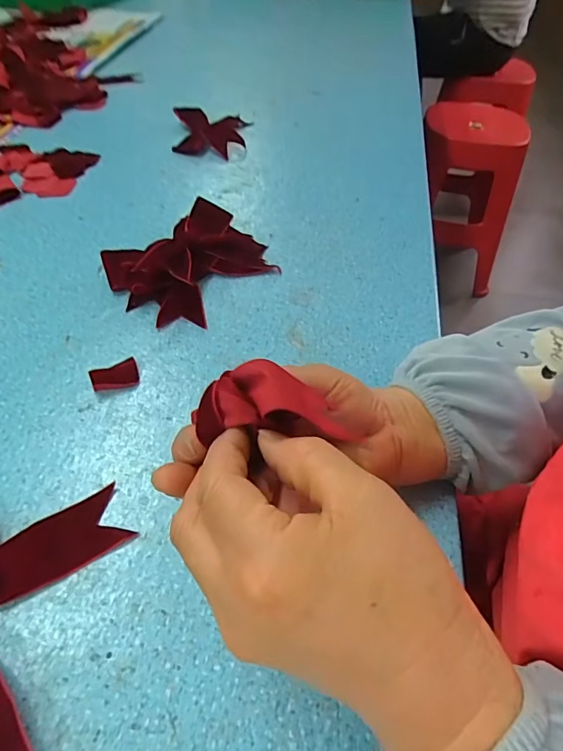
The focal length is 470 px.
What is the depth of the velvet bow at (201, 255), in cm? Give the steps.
Opposite edges: (126, 310), (255, 240)
Actual size ≈ 13.1 cm
Size in the image = √((255 − 126)² + (310 − 240)²) = 147 px
Depth = focal length × actual size ÷ size in the image = 470 × 13.1 ÷ 147 = 41.9 cm
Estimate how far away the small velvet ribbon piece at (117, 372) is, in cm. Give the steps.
Opposite edges: (91, 385), (138, 369)
Actual size ≈ 3.7 cm
Size in the image = √((138 − 91)² + (385 − 369)²) = 50 px
Depth = focal length × actual size ÷ size in the image = 470 × 3.7 ÷ 50 = 34.8 cm
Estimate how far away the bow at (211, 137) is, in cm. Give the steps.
Opposite edges: (175, 115), (252, 124)
Actual size ≈ 10.2 cm
Size in the image = √((252 − 175)² + (124 − 115)²) = 78 px
Depth = focal length × actual size ÷ size in the image = 470 × 10.2 ÷ 78 = 61.5 cm
